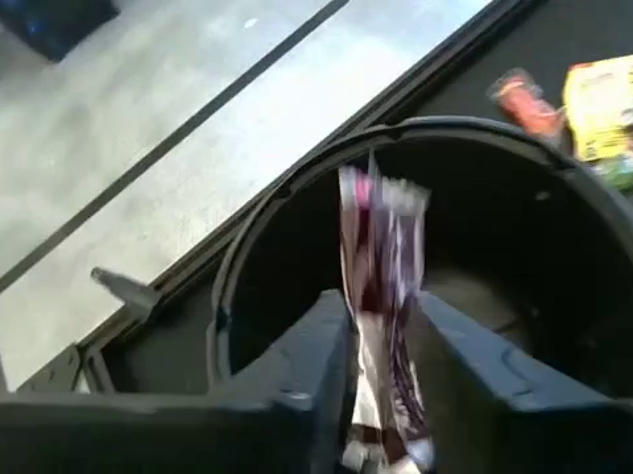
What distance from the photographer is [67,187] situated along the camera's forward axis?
162.5 cm

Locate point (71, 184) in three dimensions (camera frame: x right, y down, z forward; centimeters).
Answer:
(-92.1, -19.6, 162.0)

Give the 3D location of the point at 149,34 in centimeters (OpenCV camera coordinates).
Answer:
(-72.6, -88.2, 187.2)

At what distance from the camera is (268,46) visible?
5.179ft

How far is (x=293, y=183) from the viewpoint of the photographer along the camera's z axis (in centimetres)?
21.4

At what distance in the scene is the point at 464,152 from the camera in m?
0.196

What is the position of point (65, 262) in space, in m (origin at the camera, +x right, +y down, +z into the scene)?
(-0.840, 0.086, 1.437)

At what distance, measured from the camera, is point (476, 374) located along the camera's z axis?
0.063 metres

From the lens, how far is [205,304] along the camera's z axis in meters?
0.358

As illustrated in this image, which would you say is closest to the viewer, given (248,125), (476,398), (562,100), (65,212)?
(476,398)

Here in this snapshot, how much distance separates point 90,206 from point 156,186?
30.0 cm

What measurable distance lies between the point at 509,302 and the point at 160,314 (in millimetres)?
279

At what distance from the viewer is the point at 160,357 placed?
0.353 meters

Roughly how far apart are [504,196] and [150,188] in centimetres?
140.0

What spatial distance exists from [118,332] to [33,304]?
4.234 ft

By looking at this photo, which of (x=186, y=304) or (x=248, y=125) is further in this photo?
(x=248, y=125)

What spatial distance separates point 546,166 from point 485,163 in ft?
0.090

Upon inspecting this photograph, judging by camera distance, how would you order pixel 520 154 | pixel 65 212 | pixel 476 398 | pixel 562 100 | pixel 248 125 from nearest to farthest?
1. pixel 476 398
2. pixel 520 154
3. pixel 562 100
4. pixel 248 125
5. pixel 65 212

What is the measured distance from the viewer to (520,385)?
0.060 metres

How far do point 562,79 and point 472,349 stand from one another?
349 millimetres

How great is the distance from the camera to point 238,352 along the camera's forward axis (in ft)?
0.634

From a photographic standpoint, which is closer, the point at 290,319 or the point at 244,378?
the point at 244,378
